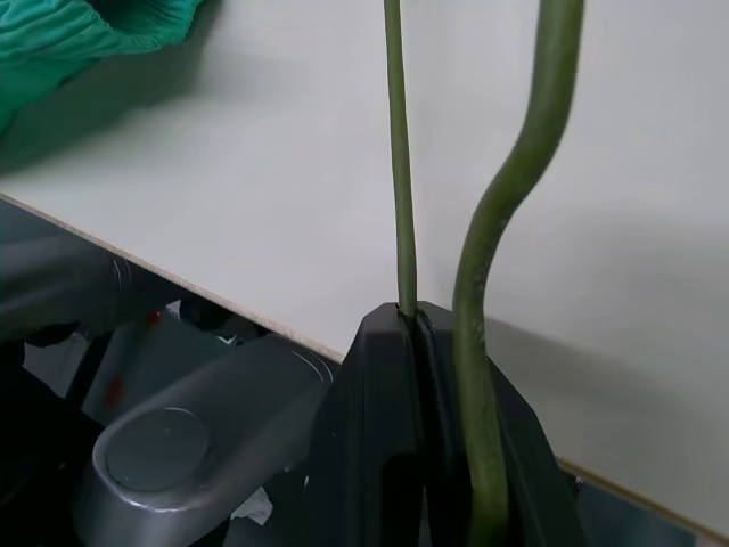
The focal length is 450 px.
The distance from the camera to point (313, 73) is 14 centimeters.
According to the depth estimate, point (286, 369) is 34 centimeters from the camera.
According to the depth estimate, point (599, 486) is 10 centimeters from the camera.
